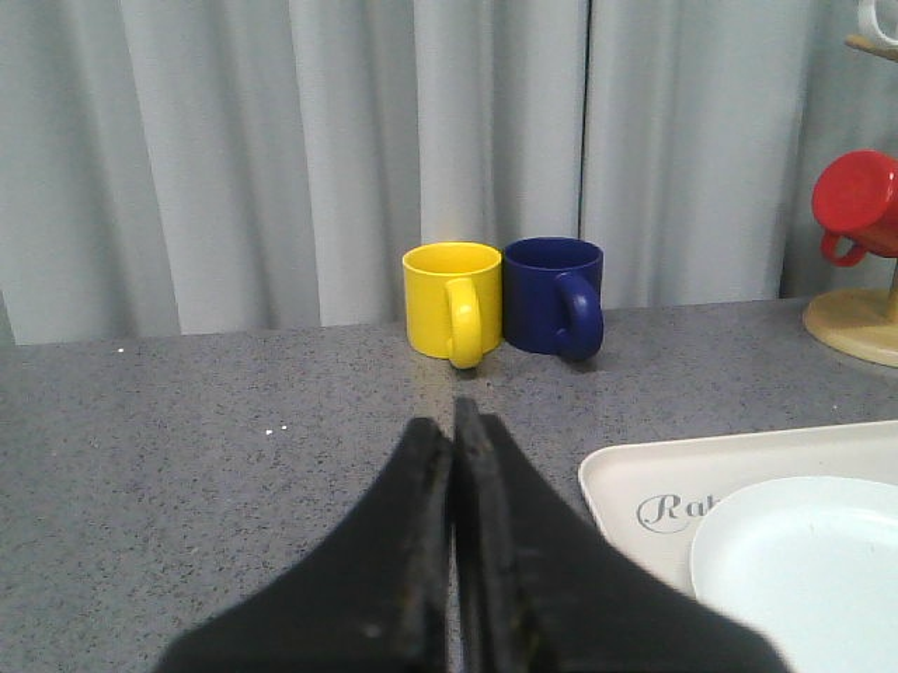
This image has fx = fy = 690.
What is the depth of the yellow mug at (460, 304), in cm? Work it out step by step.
True span ≈ 8.3 cm
Endpoints: (405, 306), (499, 304)
Span in pixels = √((499 − 405)² + (306 − 304)²) = 94 px
Distance = focal length × true span / span in pixels = 690 × 8.3 / 94 = 60.9 cm
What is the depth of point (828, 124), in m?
0.639
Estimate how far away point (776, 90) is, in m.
0.605
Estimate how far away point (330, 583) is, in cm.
6.7
